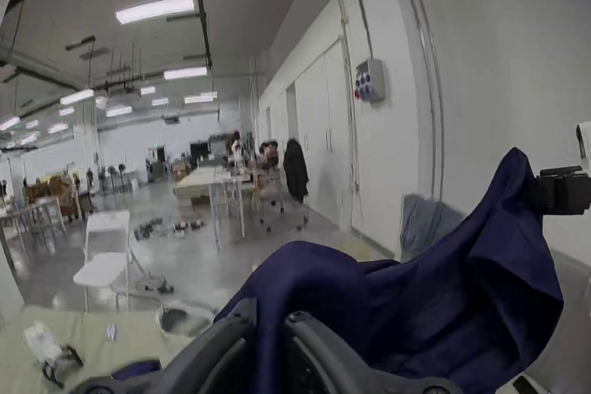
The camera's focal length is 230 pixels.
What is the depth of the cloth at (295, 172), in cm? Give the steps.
Physical span: about 80.7 cm
Edge pixels: (290, 139), (300, 201)
Span in the image = sqrt((300 - 290)^2 + (201 - 139)^2) = 63 px
Depth = focal length * physical span / span in the image = 230 * 80.7 / 63 = 294.6 cm
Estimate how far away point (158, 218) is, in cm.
382.8
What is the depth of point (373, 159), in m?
2.069
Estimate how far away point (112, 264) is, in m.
1.339
